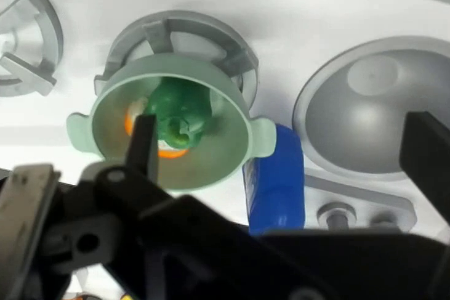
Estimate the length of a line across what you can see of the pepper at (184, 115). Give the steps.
Actual size ≈ 4.4 cm
Edge pixels: (148, 101), (208, 125)
Apparent size = √((208 − 148)² + (125 − 101)²) = 65 px
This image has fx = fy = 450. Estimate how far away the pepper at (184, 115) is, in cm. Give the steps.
Distance from the camera = focal length × actual size ÷ apparent size = 450 × 4.4 ÷ 65 = 30.5 cm
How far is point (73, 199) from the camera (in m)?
0.11
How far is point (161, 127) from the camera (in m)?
0.30
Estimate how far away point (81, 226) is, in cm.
11.1
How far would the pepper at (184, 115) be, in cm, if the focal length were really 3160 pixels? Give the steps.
Distance from the camera = focal length × actual size ÷ apparent size = 3160 × 4.4 ÷ 65 = 213.9 cm
